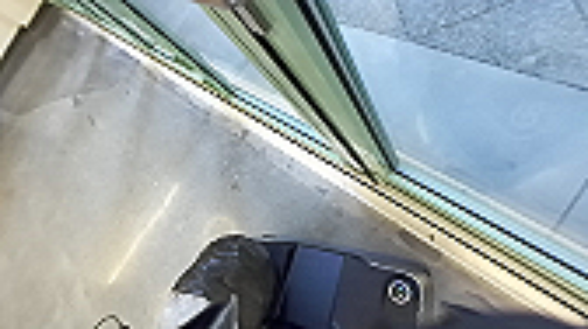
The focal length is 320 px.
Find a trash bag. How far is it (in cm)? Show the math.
Pixel: (229, 271)
Opposite edges: (198, 257), (271, 298)
Apparent size = √((271 − 198)² + (298 − 257)²) = 84 px
Physical size ≈ 23.4 cm
Distance from the camera = focal length × physical size ÷ apparent size = 320 × 23.4 ÷ 84 = 89.1 cm
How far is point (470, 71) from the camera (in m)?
1.001
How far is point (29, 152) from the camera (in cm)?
251.2
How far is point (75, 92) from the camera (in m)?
2.497
